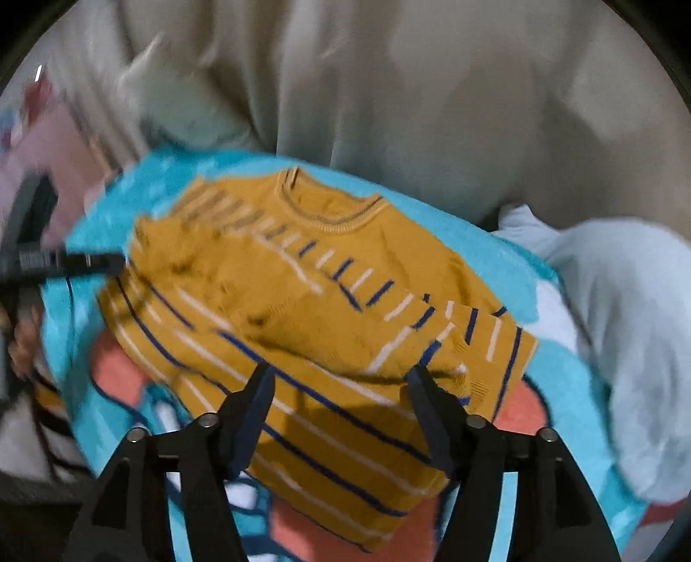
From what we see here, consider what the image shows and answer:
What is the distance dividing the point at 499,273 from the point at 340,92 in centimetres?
28.3

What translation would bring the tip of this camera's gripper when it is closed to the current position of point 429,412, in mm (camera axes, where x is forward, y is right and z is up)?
(-48, 29, -3)

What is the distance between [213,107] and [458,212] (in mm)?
401

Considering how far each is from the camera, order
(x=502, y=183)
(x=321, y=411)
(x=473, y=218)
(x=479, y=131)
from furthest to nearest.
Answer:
(x=473, y=218), (x=502, y=183), (x=479, y=131), (x=321, y=411)

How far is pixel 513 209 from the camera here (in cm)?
25.7

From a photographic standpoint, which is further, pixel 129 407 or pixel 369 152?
pixel 369 152

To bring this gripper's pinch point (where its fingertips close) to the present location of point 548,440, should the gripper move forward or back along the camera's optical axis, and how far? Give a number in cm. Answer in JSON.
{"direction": "back", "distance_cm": 7.5}

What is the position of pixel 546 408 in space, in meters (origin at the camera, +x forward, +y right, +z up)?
(0.160, 0.172, -0.093)

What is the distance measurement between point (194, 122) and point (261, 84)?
0.136m

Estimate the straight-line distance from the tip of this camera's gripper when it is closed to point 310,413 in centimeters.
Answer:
4.9

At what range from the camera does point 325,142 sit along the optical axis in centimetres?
35.0

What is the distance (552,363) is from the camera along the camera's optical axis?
0.585 feet

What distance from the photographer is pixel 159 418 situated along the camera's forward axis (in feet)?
0.570

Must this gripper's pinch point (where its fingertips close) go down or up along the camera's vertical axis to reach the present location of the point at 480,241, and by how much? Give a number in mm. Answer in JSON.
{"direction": "up", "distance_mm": 97}

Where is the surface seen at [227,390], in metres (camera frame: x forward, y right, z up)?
(0.163, -0.079, -0.064)

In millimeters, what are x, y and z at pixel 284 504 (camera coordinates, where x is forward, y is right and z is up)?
(143, -41, -147)

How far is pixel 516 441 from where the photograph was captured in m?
0.061

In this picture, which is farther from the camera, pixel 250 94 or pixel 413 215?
pixel 250 94

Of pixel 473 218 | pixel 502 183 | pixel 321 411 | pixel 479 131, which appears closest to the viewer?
pixel 321 411

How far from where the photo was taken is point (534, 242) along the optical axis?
0.850 ft

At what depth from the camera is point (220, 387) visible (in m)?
0.165

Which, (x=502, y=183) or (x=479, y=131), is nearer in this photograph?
(x=479, y=131)

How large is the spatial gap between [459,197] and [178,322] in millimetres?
331

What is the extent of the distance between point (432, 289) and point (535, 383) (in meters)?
0.125

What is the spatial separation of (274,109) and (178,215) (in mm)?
237

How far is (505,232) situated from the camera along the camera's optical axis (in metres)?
0.281

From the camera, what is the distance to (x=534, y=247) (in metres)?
0.258
